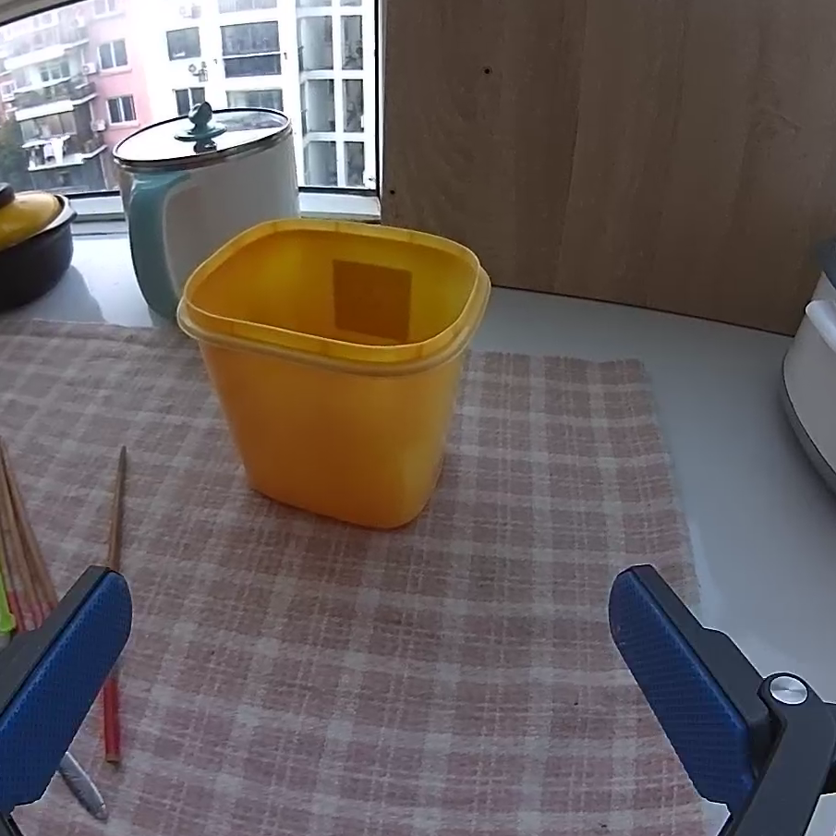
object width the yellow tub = 0.138 m
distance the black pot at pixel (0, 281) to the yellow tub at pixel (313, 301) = 0.391 m
